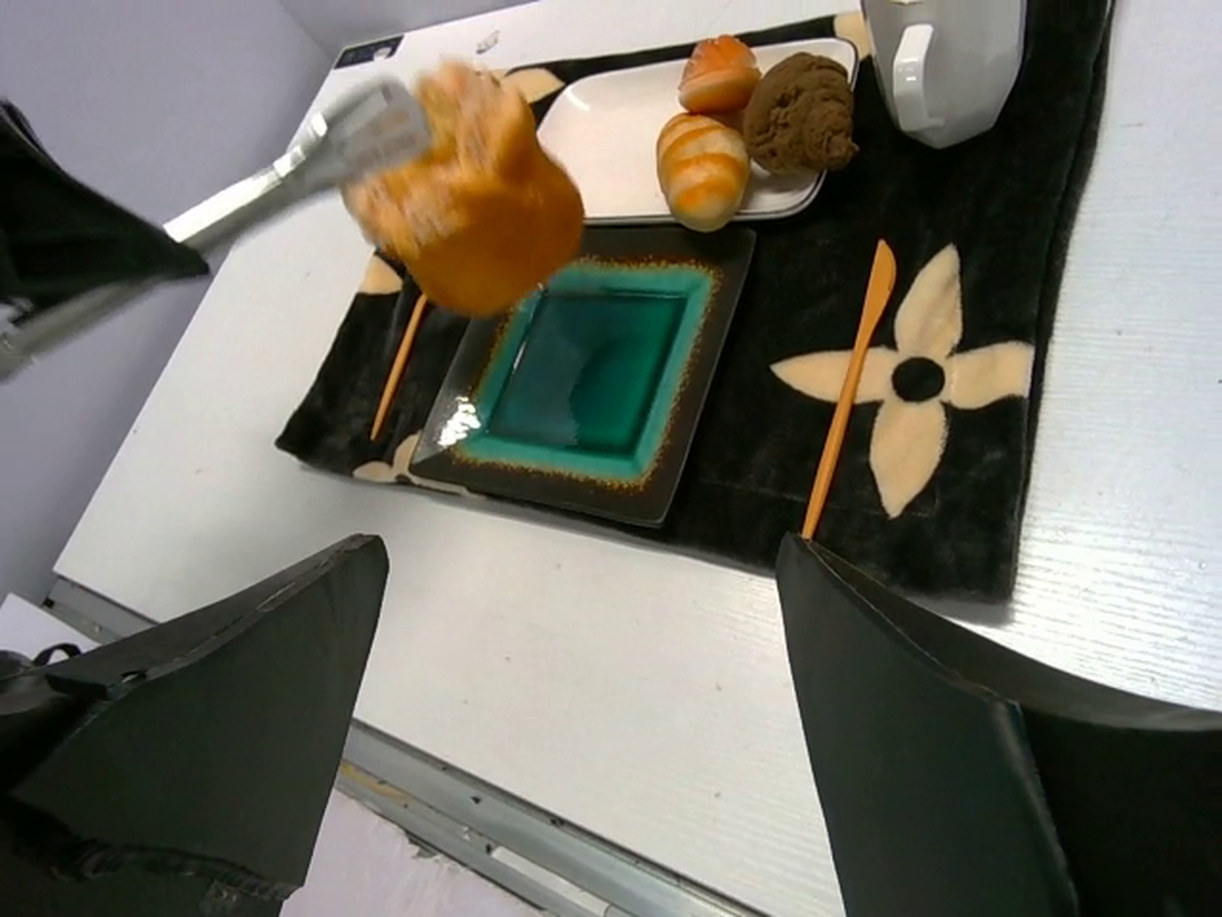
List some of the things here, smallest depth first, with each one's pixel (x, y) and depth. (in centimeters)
black floral cloth: [927, 495], 37.7 cm
white mug: [948, 69], 39.9 cm
orange utensil: [881, 283], 43.1 cm
brown swirl bread: [799, 117], 44.0 cm
green square plate: [590, 392], 50.2 cm
white rectangular plate: [604, 130], 59.0 cm

